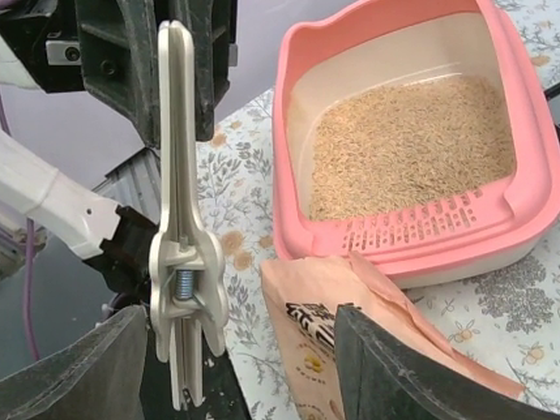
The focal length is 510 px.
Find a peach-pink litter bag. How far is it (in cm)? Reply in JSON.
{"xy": [306, 290], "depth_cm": 40.0}
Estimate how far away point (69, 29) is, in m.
0.210
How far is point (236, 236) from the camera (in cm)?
70.0
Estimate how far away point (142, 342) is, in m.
0.141
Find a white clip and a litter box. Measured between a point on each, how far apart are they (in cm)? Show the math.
White clip: pixel (189, 303), depth ≈ 16.6 cm
Litter box: pixel (436, 29), depth ≈ 63.2 cm
Gap in the image plane ≈ 38.9 cm
Depth gap = 63.2 - 16.6 = 46.6 cm
Distance = sqrt(gap in the image plane^2 + depth gap^2) = sqrt(38.9^2 + 46.6^2) = 60.7 cm
